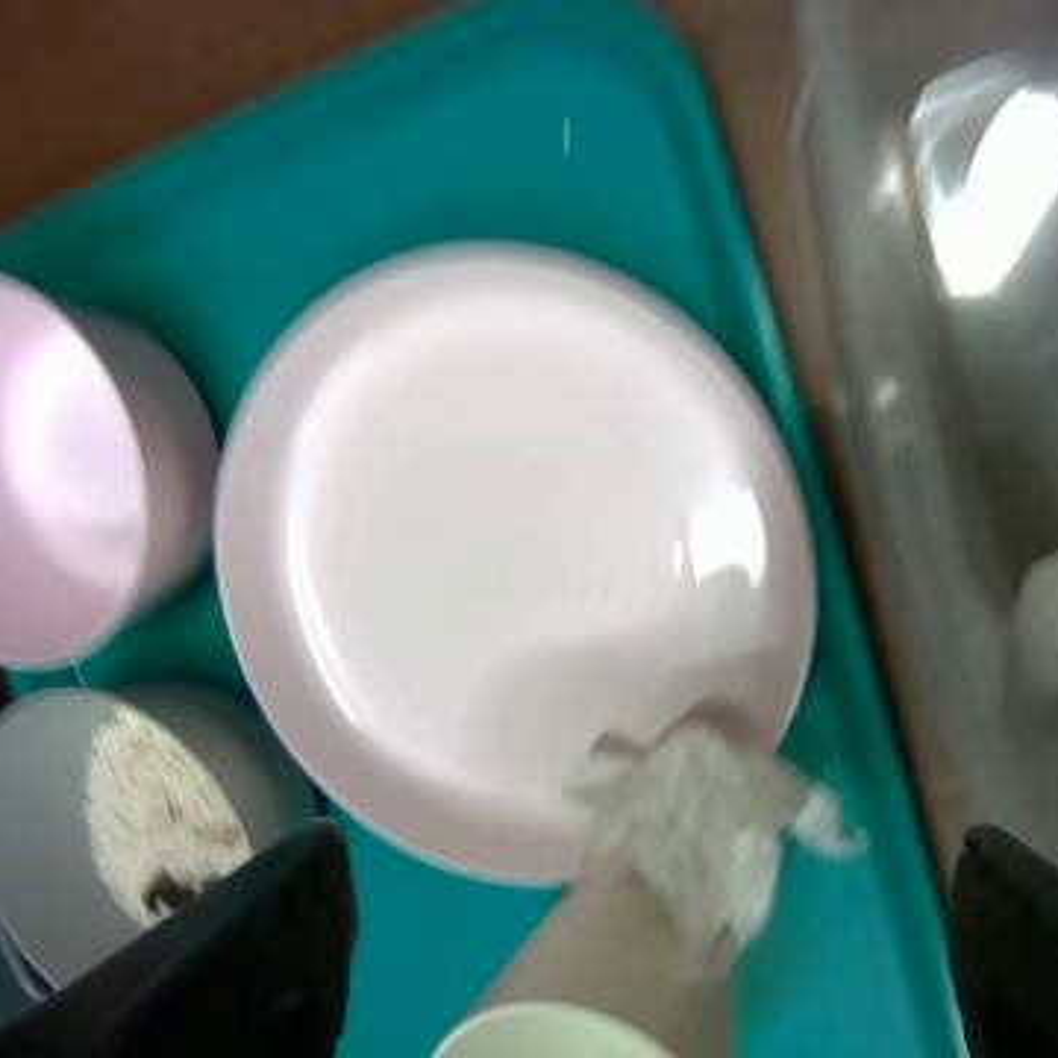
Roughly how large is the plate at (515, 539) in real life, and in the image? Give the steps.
True span ≈ 15.5 cm
Edge pixels: (339, 290), (626, 734)
Span in the image = √((626 - 339)² + (734 - 290)²) = 529 px
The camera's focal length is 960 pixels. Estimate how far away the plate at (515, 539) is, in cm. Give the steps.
Depth = focal length × true span / span in the image = 960 × 15.5 / 529 = 28.1 cm
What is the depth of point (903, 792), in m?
0.263
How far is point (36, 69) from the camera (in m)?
0.315
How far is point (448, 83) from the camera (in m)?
0.271
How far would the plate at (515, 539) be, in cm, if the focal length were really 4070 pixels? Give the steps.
Depth = focal length × true span / span in the image = 4070 × 15.5 / 529 = 119.3 cm
